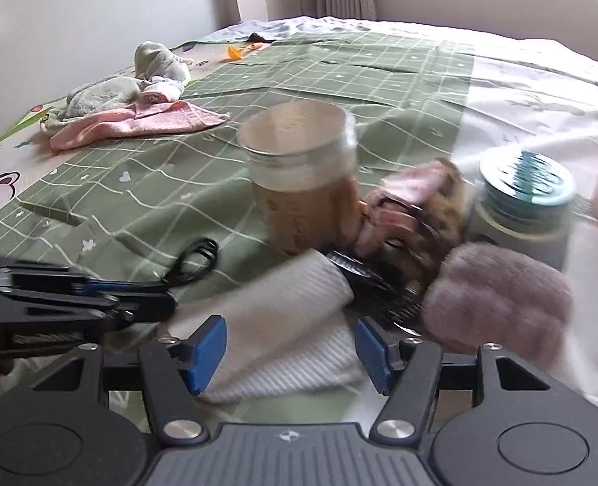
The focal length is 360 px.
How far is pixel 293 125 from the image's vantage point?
222mm

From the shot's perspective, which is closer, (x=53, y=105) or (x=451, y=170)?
(x=451, y=170)

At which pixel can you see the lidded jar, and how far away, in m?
[298,172], 0.208 m

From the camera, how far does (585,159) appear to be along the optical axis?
328 millimetres

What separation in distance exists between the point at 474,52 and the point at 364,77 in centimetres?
37.1

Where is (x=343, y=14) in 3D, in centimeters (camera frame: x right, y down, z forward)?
(27.3, -135.7, 183.1)

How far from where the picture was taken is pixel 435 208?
0.243m

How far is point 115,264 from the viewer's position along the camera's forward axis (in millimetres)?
270

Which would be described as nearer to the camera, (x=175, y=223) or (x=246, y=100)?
(x=175, y=223)

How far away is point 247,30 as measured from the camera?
1.196 m

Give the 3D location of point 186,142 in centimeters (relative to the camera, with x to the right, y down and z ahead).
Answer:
(-13.3, -11.8, 40.0)

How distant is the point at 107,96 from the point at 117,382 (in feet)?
2.210

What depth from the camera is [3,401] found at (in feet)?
0.165

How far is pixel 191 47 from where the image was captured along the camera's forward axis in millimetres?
1055

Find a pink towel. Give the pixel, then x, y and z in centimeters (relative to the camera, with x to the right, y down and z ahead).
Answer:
[134, 124], at (-25.6, -18.5, 50.0)

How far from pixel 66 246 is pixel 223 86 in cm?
45.0

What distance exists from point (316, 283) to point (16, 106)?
1.272 meters

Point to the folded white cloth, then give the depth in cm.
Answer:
[284, 323], 19.9 cm

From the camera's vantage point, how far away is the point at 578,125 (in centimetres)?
39.4

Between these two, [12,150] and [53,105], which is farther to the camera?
[53,105]
